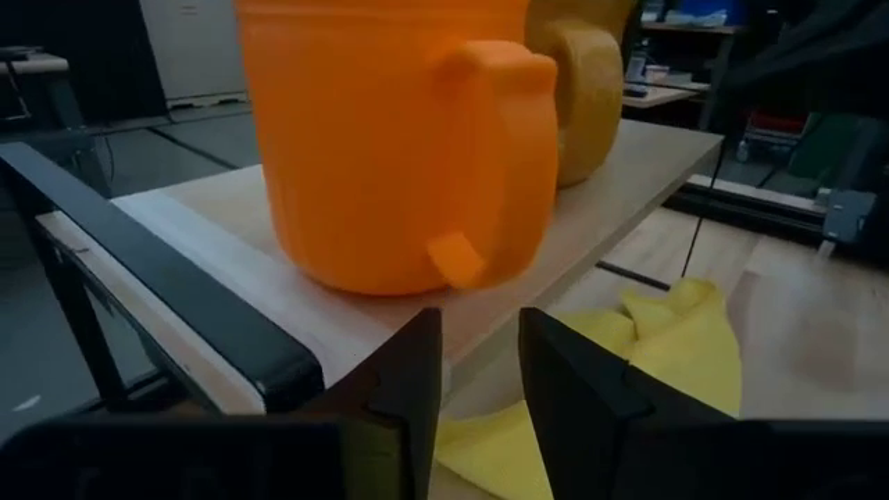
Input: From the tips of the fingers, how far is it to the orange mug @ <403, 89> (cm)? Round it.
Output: 6
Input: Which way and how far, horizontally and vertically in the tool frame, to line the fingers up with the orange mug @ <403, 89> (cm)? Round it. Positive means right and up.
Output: [-2, 6]
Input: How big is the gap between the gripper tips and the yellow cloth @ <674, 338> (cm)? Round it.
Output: 25
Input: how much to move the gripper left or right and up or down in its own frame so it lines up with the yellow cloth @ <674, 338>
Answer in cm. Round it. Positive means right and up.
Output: [15, -11]
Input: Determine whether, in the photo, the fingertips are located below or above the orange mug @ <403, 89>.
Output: below
